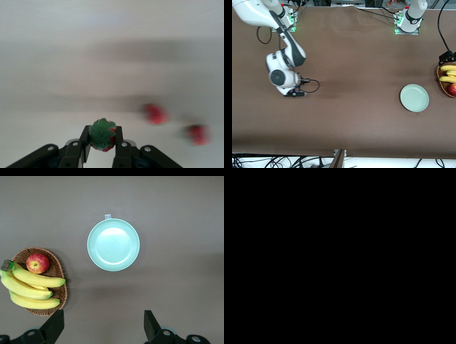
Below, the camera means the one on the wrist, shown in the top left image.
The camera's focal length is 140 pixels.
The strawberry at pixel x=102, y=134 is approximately 28 millimetres in width.
